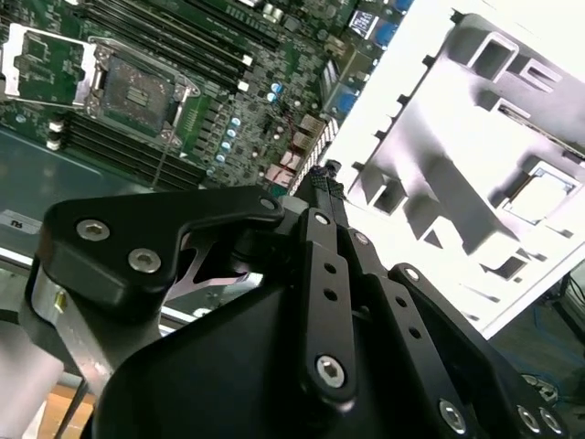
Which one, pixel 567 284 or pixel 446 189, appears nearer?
pixel 446 189

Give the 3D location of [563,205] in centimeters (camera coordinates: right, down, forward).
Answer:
(30.5, -1.4, 40.2)

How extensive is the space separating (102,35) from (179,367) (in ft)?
1.120

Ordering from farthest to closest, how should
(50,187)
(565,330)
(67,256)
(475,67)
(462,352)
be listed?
1. (565,330)
2. (50,187)
3. (475,67)
4. (462,352)
5. (67,256)

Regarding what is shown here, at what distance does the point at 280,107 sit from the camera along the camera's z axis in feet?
1.104

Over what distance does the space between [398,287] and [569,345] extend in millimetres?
2151

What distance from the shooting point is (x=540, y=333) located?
5.499 ft

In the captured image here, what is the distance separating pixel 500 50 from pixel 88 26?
34.4cm

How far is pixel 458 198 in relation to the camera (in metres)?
0.321

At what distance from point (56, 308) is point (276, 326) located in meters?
0.046

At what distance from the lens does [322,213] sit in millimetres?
124

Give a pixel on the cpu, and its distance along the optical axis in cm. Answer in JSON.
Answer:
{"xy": [540, 198], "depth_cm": 37.4}

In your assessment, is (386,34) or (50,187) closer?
(386,34)

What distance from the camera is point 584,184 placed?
383 millimetres

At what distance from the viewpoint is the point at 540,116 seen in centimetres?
34.5

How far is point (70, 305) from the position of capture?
0.070 metres

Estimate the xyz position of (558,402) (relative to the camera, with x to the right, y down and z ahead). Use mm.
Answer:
(1459, 1008, 1953)

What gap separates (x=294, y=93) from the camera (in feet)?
1.082
